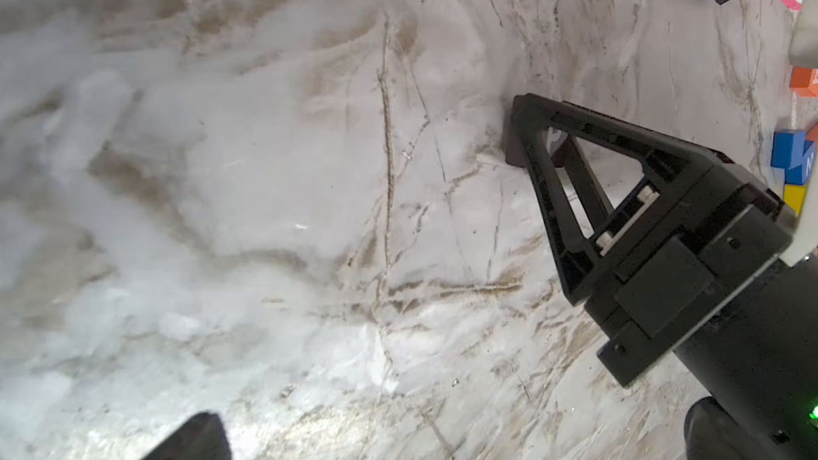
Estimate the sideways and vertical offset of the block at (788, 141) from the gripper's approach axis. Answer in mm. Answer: right by 283mm / down by 70mm
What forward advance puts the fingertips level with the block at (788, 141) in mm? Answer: 303mm
